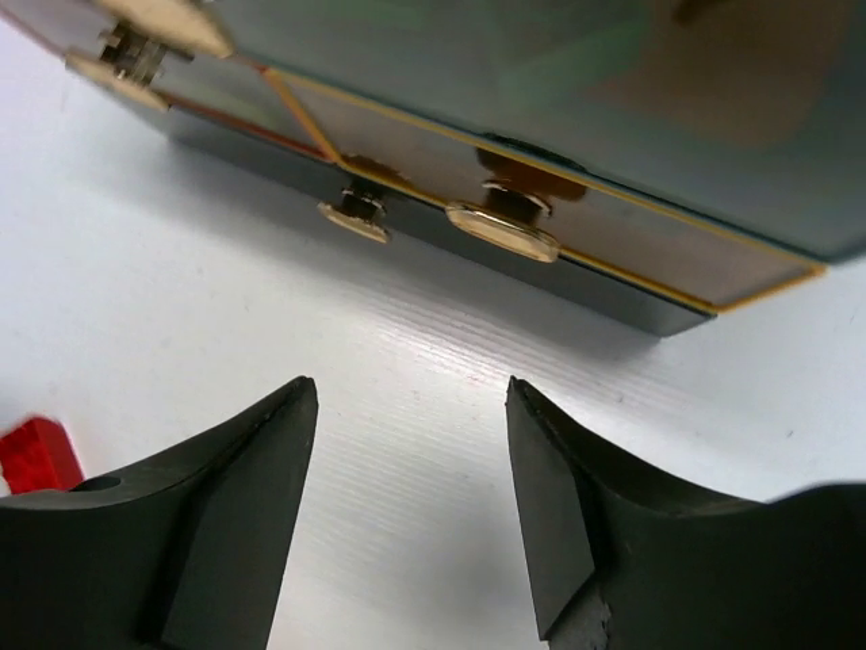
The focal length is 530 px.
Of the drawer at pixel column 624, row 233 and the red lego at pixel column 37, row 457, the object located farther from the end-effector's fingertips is the red lego.
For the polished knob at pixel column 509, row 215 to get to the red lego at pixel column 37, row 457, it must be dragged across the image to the left.
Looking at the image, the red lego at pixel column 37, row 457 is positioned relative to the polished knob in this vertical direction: down.
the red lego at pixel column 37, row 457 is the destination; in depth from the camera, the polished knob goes farther
